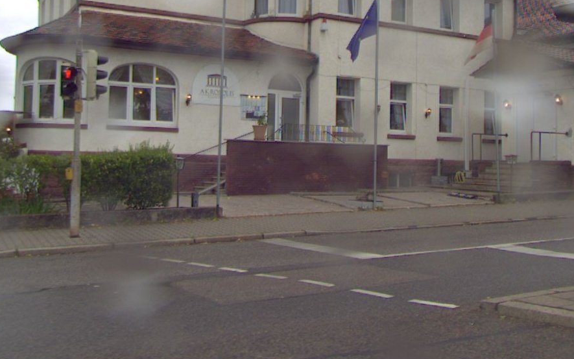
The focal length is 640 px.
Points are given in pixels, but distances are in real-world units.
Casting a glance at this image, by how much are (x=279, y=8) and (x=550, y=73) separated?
9.10 meters

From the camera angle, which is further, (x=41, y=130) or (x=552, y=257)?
(x=41, y=130)

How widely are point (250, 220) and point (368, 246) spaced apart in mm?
3649

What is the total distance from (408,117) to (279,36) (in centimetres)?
556

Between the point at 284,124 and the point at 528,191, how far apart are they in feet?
25.1

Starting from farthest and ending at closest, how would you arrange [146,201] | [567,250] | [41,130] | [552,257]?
[41,130] → [146,201] → [567,250] → [552,257]

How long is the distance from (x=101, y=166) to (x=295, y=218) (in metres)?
4.21

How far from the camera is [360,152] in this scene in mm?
20395

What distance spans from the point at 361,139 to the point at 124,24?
8108 mm

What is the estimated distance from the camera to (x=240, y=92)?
20.5 metres

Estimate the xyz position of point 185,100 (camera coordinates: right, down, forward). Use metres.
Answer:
(-3.17, -2.34, 19.49)

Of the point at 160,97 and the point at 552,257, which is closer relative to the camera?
the point at 552,257

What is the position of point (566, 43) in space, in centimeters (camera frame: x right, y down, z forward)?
(949, -448, 2232)

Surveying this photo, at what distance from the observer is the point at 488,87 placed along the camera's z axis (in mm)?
26047

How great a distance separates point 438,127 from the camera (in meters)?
24.6

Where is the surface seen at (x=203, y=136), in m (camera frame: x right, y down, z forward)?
(-2.65, -1.30, 19.84)

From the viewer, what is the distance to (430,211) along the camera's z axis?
51.1 ft

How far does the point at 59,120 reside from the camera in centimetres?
1770

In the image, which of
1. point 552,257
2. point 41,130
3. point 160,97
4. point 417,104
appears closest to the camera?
point 552,257

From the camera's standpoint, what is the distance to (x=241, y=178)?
18.3 metres

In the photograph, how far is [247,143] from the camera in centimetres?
1834

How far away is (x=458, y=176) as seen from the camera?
21795 millimetres
